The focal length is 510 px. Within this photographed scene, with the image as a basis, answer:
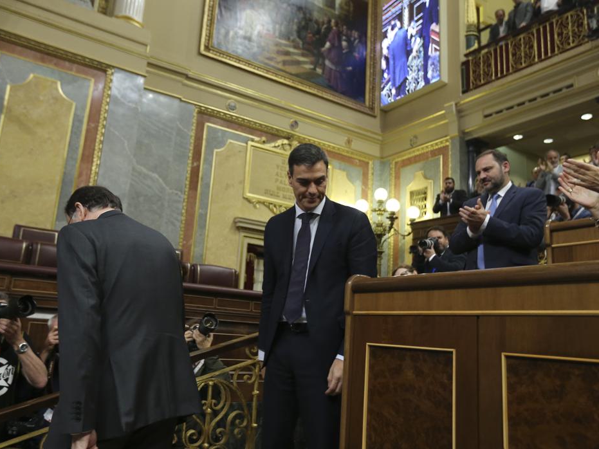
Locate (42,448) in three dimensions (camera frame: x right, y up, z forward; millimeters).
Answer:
(-990, -863, 2001)

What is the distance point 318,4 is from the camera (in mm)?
10173

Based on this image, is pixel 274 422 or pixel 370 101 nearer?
pixel 274 422

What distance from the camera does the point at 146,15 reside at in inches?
314

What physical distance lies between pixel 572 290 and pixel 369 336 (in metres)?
0.62

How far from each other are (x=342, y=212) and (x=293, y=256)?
0.25m

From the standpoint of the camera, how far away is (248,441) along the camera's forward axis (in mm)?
2442

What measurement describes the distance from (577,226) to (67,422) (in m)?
2.34

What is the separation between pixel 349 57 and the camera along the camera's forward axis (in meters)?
10.5

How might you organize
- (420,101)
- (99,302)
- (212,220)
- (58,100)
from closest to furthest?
(99,302)
(58,100)
(212,220)
(420,101)

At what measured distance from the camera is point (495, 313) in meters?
1.20

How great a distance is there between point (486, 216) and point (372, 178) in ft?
26.8

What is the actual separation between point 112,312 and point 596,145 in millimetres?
6345

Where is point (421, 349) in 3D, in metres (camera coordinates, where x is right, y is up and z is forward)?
(0.32, -0.33, 1.35)

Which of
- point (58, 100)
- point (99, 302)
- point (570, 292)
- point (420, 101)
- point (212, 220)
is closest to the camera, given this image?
point (570, 292)

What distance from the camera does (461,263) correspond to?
4012 millimetres

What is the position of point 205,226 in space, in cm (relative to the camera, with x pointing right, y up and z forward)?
(-148, -4, 816)

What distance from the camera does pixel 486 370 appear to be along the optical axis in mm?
1179

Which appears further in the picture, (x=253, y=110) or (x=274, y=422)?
(x=253, y=110)

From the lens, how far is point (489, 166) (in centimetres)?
230

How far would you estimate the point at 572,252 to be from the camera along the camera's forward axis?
251 cm

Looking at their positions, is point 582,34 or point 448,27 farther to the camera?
point 448,27

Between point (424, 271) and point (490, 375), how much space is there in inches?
174
